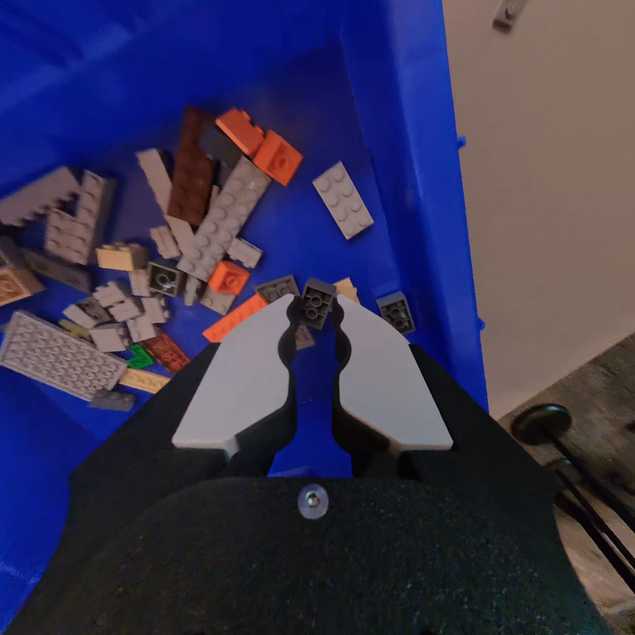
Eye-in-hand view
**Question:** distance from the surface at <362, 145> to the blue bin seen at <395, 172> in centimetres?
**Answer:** 3.0 centimetres.

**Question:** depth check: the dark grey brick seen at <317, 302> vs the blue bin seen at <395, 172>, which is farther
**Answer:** The dark grey brick.

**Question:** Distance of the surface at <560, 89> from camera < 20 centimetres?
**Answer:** Yep.

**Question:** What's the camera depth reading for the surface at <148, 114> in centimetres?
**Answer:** 11.3 centimetres.

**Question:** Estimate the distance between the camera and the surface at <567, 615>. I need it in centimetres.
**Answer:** 4.0 centimetres.

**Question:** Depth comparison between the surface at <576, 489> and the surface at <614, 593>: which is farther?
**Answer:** The surface at <614, 593>.

